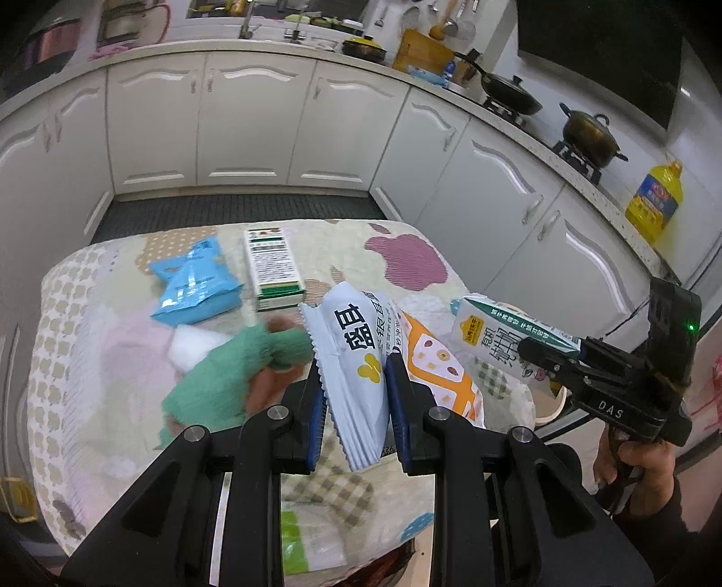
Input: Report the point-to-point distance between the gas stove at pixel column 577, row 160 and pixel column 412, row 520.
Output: 110.9 cm
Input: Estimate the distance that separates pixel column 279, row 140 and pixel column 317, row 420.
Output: 129.8 cm
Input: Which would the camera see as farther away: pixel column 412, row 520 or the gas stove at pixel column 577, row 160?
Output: The gas stove at pixel column 577, row 160
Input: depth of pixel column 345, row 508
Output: 17.4 cm
